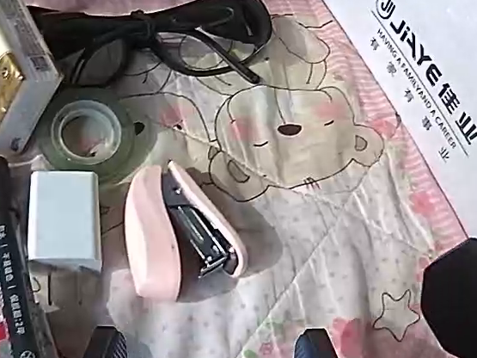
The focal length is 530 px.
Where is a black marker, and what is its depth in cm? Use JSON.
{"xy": [10, 274], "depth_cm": 19.6}
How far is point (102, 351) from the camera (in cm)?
10.9
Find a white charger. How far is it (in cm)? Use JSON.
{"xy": [62, 224], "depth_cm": 21.2}
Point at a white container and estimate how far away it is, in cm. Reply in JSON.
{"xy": [467, 102], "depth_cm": 25.0}
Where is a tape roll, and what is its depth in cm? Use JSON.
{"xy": [92, 132], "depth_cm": 25.5}
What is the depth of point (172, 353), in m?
0.214
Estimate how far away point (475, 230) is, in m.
0.268
